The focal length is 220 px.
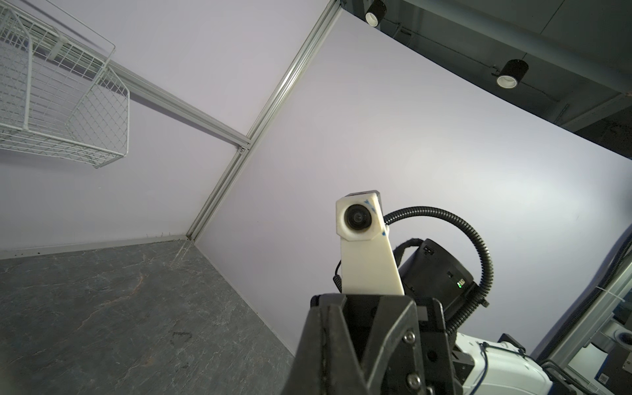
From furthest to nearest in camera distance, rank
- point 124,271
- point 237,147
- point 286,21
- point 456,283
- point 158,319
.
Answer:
point 237,147, point 286,21, point 124,271, point 158,319, point 456,283

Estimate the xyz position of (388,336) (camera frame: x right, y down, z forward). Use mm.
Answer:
(34, 66, 111)

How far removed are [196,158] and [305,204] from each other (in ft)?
1.20

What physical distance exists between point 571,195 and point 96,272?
45.70 inches

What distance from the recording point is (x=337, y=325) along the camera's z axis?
7.9cm

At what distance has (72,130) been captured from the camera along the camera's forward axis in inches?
16.16

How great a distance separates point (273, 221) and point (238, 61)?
1.516ft

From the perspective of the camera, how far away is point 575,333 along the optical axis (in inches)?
20.00

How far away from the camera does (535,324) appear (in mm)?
567

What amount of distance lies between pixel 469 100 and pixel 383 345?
754 mm

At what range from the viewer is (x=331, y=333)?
0.08 m

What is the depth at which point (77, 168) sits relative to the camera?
46.1 cm

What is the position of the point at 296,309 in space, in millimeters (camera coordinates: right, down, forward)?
(-78, 348, 719)

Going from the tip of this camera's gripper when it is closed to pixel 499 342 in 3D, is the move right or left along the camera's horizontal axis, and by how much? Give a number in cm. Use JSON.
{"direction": "right", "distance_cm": 30.0}

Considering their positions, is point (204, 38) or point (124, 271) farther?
point (124, 271)

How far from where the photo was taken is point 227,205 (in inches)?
32.34

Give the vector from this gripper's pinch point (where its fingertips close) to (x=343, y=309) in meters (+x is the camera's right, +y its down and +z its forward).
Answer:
(0.016, 0.020, 0.052)

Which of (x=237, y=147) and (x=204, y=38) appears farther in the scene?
(x=237, y=147)

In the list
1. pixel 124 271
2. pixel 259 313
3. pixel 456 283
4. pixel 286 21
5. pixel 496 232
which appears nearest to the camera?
pixel 456 283

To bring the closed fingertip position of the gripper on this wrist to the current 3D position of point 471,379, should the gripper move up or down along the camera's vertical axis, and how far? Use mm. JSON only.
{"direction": "down", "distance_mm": 150}

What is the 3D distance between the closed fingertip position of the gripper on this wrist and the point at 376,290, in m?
0.10

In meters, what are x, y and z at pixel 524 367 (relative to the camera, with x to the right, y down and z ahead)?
(0.288, 0.228, 0.312)

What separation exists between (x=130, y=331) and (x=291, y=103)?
2.347 feet

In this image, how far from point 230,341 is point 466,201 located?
726 mm

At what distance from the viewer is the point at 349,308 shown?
0.16 m

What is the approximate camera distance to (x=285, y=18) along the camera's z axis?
25.47 inches
